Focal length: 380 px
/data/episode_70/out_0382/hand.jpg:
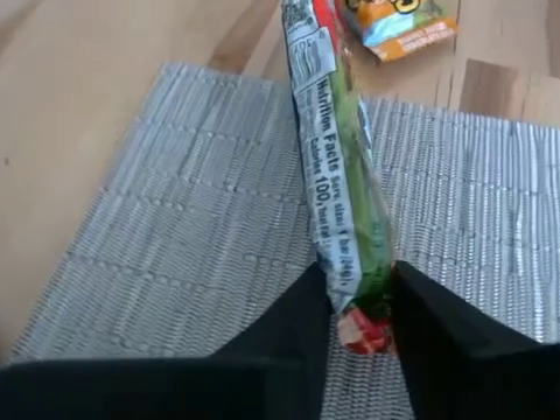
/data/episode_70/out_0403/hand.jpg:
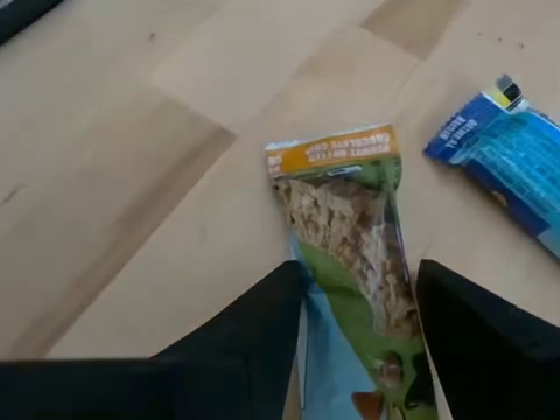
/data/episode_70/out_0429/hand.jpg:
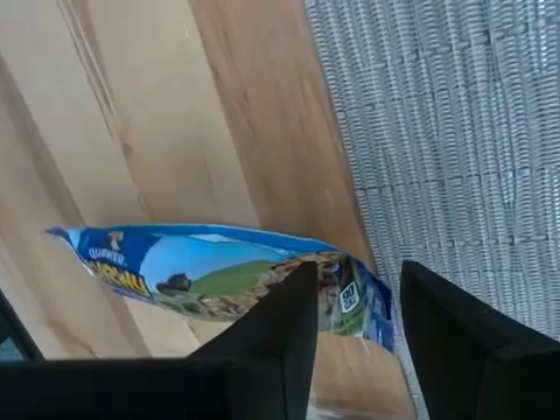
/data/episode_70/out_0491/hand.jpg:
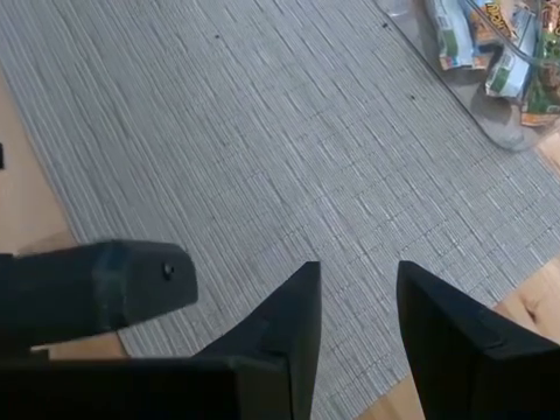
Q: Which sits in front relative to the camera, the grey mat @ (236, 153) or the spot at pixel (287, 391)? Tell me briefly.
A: Looks like the spot at pixel (287, 391).
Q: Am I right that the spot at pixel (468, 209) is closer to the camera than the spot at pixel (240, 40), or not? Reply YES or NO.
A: YES
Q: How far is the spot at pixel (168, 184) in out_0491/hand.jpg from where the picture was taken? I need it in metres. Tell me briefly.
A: The depth is 0.301m.
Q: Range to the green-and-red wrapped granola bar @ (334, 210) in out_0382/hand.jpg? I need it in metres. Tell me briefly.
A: Estimated at 0.095m.
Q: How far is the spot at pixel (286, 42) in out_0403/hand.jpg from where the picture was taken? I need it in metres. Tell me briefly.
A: It's about 0.149m away.
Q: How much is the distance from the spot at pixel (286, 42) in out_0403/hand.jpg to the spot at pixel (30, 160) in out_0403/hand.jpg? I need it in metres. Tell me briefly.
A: 0.098m
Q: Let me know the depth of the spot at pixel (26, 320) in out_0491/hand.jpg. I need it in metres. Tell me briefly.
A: Maybe 0.099m.
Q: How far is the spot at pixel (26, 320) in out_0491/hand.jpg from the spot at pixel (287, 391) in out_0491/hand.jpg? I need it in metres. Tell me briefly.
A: That's roughly 0.073m.
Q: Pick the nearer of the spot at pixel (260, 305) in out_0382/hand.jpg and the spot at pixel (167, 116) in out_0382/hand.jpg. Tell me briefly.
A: The spot at pixel (260, 305) in out_0382/hand.jpg is nearer the lens.
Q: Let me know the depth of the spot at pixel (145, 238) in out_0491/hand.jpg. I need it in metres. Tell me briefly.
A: It's about 0.286m away.
